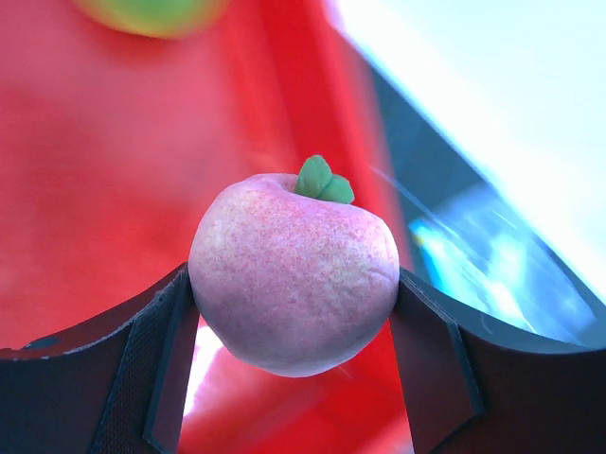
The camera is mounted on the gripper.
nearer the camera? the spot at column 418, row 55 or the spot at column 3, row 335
Going with the spot at column 3, row 335.
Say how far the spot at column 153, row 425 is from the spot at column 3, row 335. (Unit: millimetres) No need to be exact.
Best guess: 148 mm.
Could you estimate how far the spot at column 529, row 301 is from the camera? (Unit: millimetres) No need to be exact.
435 mm.
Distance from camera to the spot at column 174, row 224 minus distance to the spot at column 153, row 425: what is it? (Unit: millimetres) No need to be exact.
Approximately 140 mm.
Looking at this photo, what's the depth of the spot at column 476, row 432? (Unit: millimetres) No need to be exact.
Close to 76 mm.
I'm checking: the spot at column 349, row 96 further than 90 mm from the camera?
yes
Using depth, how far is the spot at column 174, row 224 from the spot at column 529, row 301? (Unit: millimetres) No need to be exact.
I'd say 412 mm.
